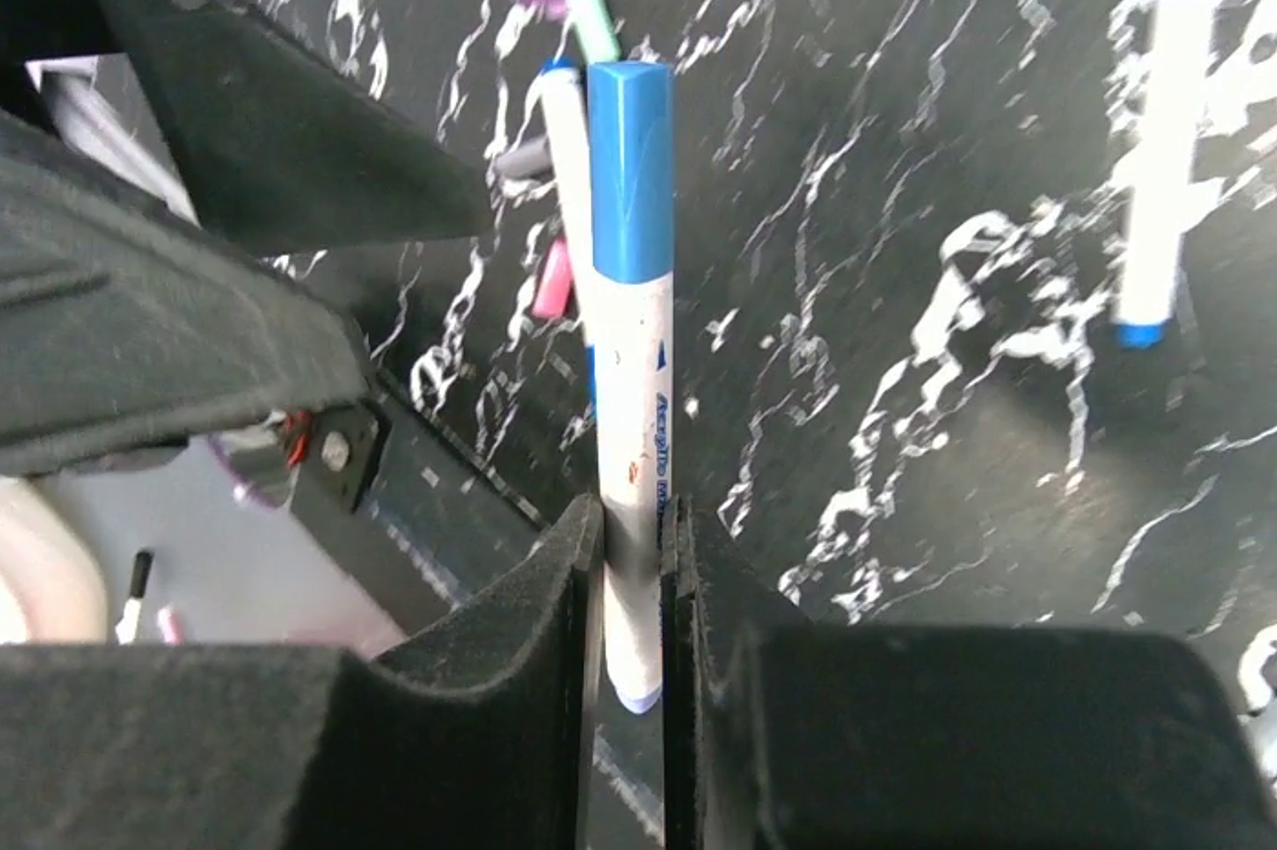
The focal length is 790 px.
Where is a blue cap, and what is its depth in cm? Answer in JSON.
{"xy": [626, 88], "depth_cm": 10.5}
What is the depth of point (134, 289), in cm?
10.4
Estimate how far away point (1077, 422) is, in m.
0.243
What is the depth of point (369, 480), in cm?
44.4
